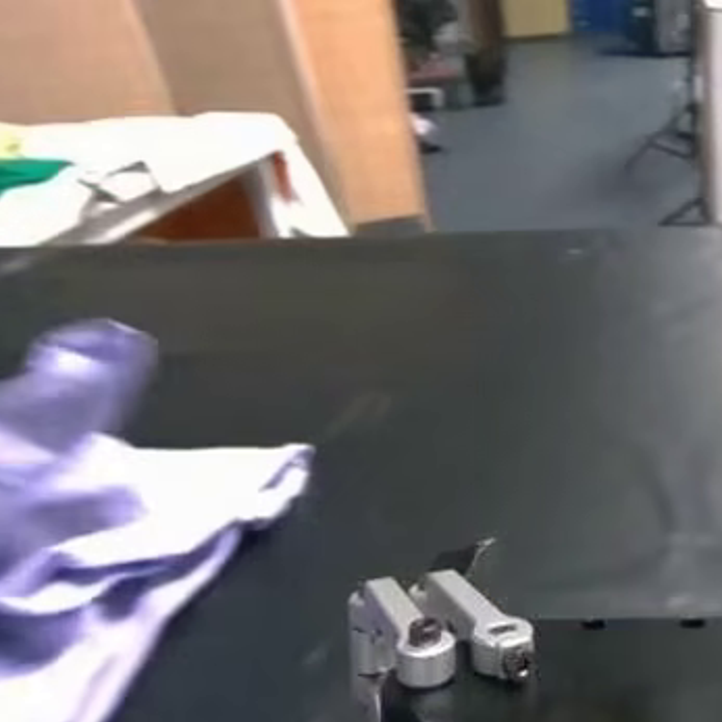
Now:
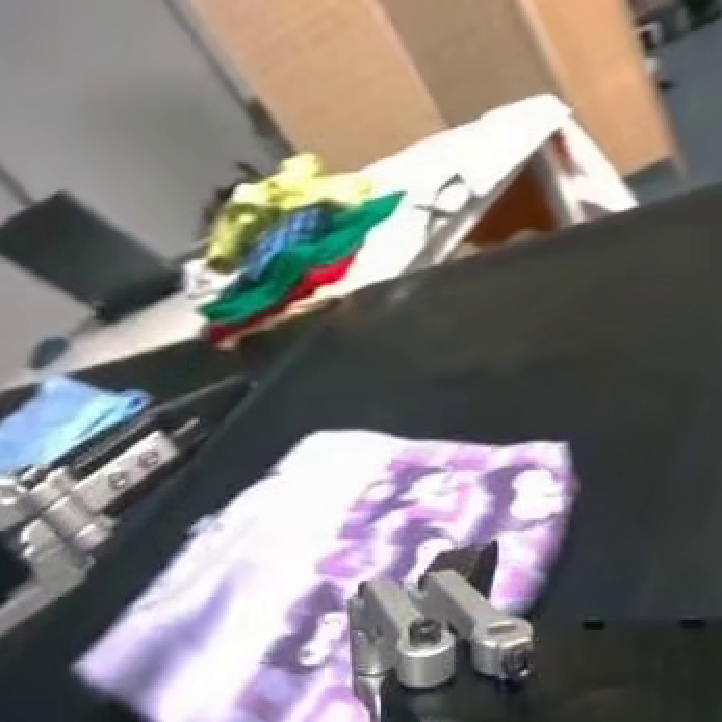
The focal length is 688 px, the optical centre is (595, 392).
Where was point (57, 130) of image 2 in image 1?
out of view
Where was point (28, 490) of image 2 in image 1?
out of view
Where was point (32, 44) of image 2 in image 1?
out of view
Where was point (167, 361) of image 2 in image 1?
out of view
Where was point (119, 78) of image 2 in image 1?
out of view
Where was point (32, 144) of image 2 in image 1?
out of view
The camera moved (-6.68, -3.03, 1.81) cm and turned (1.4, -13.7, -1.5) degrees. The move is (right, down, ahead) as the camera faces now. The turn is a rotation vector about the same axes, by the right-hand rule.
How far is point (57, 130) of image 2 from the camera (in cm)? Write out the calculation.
Match in image 1: out of view, so can't triangulate
Estimated depth ~ 308.4 cm
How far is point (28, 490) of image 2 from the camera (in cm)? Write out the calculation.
Match in image 1: out of view, so can't triangulate
Estimated depth ~ 28.5 cm
